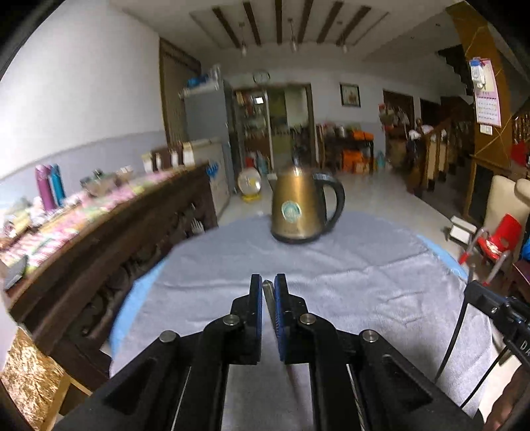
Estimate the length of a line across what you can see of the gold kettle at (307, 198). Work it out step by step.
Physical size ≈ 21.0 cm
Endpoints: (296, 243), (315, 171)
Apparent size = √((315 - 296)² + (243 - 171)²) = 74 px
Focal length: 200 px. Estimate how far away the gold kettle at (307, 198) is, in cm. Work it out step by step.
Distance = focal length · physical size / apparent size = 200 · 21.0 / 74 = 56.8 cm
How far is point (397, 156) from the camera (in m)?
3.789
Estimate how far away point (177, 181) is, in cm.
69.1
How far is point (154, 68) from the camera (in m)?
1.635
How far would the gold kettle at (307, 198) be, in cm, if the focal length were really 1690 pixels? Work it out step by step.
Distance = focal length · physical size / apparent size = 1690 · 21.0 / 74 = 479.6 cm
